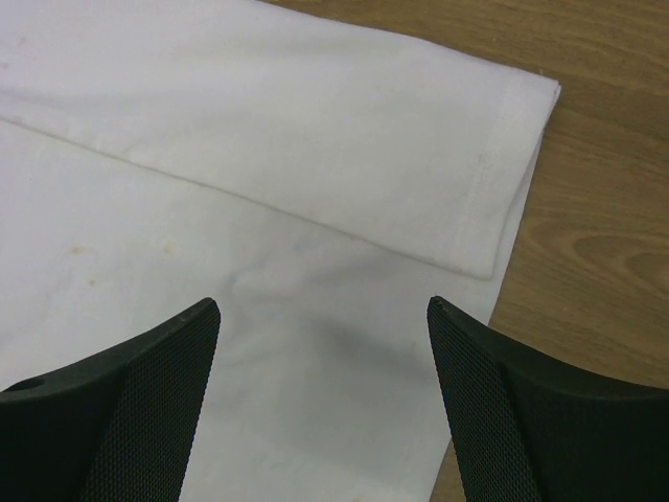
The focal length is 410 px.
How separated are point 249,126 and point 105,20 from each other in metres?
0.097

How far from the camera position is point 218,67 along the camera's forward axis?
0.209 metres

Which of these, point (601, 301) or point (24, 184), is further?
point (24, 184)

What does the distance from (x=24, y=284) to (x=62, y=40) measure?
0.435ft

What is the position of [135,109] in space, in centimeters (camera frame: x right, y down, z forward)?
(-10.6, -7.5, 21.3)

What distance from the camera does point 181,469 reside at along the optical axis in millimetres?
116

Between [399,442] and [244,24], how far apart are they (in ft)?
0.745

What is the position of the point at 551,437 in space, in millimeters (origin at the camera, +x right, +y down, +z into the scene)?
(34, 30, 65)

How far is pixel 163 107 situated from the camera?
211mm

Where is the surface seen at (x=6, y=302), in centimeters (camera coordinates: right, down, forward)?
(-18.0, 2.7, 22.1)

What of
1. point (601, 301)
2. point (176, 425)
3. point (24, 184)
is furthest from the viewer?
point (24, 184)

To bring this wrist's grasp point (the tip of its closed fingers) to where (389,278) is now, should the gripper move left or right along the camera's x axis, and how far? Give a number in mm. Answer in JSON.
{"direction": "right", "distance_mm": 32}

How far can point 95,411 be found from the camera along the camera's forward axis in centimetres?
7.6

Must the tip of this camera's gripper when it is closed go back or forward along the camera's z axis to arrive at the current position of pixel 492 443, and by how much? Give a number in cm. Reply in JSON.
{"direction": "back", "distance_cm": 5.8}

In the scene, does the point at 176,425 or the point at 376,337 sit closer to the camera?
the point at 176,425

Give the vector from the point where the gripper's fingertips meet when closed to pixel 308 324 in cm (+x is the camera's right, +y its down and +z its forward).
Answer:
(-0.8, 1.7, 6.0)

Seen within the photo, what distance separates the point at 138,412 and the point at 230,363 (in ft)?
0.403

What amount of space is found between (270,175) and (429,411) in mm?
143

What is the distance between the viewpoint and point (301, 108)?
206 millimetres

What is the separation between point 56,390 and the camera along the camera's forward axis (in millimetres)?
71

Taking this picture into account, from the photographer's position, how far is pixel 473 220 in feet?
0.660

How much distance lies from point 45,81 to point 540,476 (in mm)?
274

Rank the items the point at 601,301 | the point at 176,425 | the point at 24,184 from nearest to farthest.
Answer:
the point at 176,425, the point at 601,301, the point at 24,184

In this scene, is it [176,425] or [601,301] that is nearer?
[176,425]

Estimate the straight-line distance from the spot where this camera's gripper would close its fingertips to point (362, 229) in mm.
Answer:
67

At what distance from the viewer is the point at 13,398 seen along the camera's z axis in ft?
0.203

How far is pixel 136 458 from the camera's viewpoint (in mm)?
91
